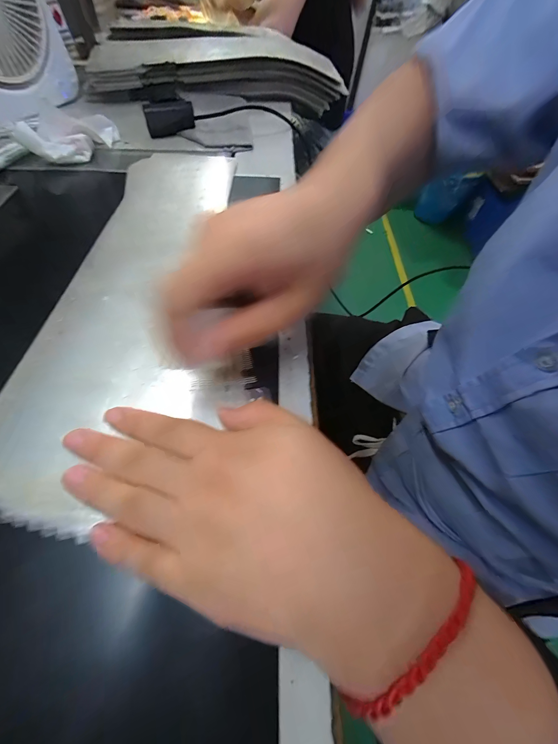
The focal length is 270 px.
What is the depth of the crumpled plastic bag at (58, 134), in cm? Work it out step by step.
Endpoints: (11, 126), (112, 146)
Physical size ≈ 13.2 cm
Size in the image = √((112 - 11)² + (146 - 126)²) = 103 px
Distance from the camera = focal length × physical size / size in the image = 270 × 13.2 / 103 = 34.6 cm
